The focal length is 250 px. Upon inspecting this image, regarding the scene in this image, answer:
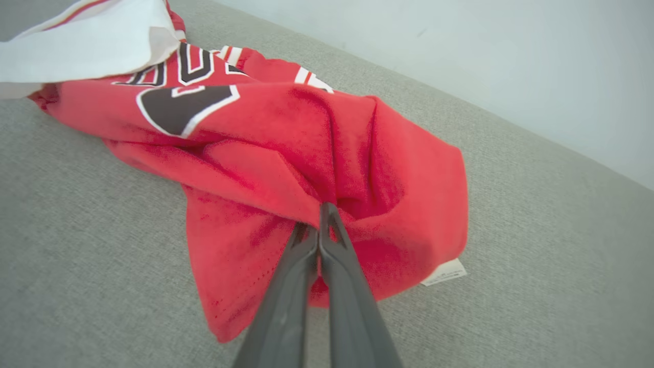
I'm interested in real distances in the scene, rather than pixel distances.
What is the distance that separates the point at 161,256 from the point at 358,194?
0.384 feet

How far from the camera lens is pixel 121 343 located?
0.12 metres

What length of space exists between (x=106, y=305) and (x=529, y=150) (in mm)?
376

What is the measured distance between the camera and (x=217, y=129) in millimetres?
97

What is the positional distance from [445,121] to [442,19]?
0.690 ft

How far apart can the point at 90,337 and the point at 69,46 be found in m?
0.18

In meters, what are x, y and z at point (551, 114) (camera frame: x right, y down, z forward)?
(0.362, -0.109, 0.390)

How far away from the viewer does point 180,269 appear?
13.8cm

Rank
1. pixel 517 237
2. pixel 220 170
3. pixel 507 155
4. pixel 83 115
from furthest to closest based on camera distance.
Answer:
pixel 507 155, pixel 517 237, pixel 83 115, pixel 220 170

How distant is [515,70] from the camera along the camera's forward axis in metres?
0.37

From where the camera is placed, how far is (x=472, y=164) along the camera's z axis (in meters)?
0.22

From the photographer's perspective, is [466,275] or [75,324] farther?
[466,275]

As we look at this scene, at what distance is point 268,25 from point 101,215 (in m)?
0.28

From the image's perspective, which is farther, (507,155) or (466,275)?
(507,155)

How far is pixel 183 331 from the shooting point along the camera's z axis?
0.411 feet

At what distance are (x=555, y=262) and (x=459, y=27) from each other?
336 millimetres

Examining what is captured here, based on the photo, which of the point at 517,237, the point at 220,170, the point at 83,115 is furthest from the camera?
the point at 517,237

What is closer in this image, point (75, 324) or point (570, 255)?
point (75, 324)

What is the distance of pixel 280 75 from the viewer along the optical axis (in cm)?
22.3

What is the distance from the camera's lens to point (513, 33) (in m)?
0.34

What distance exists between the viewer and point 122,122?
0.12 metres

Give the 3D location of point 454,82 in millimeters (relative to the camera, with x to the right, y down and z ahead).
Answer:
(215, -169, 416)

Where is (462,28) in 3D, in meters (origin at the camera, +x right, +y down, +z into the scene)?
(0.199, -0.224, 0.357)
